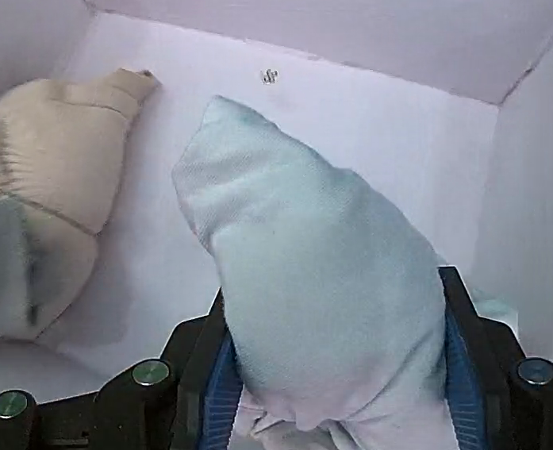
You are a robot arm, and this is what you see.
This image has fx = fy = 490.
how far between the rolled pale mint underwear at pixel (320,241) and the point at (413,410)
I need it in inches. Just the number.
1.6
